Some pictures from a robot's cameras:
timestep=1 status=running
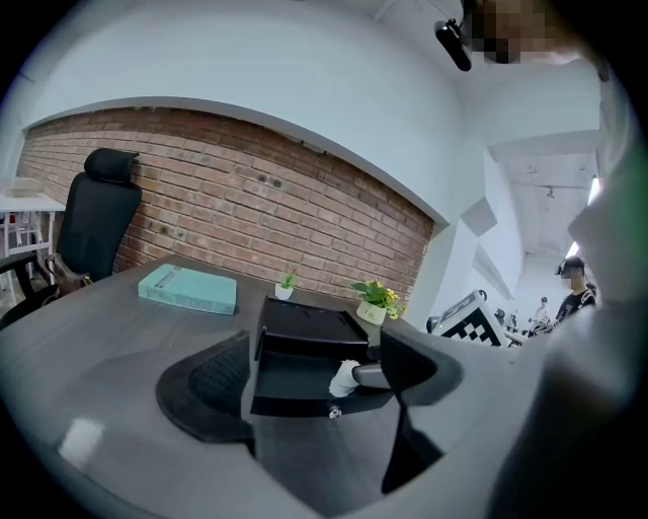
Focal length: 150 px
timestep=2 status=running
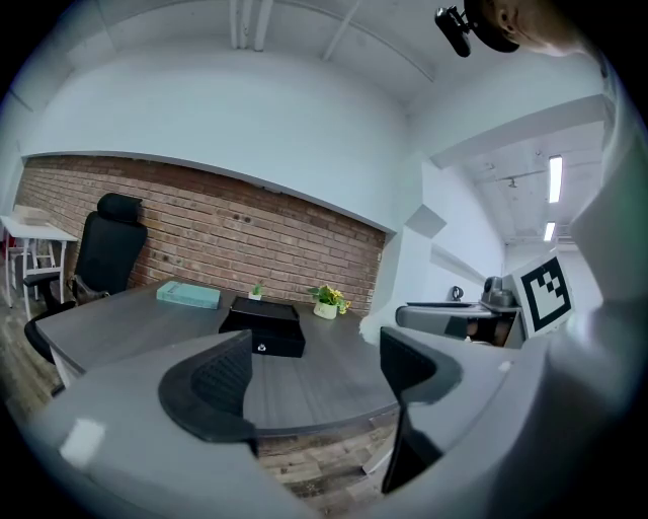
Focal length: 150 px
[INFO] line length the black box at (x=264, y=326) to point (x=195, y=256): 26.6 inches
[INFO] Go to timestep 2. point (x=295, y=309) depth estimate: 23.4 inches
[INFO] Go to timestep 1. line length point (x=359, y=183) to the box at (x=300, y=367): 32.6 inches
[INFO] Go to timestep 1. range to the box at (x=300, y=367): 10.5 inches
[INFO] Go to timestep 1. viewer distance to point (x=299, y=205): 27.1 inches
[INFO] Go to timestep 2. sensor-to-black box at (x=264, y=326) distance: 19.2 inches
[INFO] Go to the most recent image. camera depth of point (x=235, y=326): 17.6 inches
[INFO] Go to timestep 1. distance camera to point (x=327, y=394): 8.5 inches
